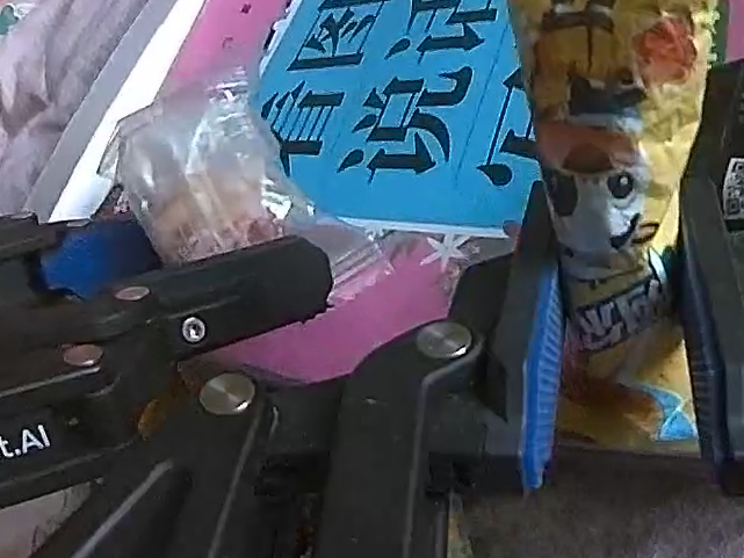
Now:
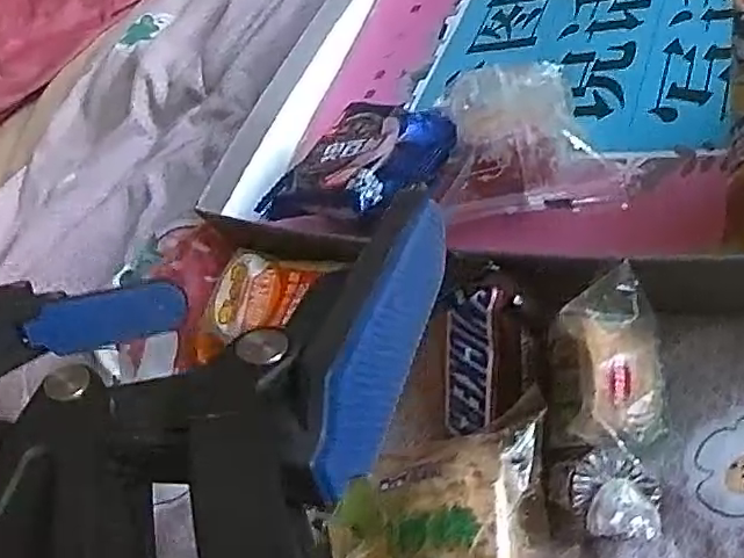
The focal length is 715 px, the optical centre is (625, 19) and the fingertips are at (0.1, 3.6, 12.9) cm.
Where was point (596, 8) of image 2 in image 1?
[432, 18]
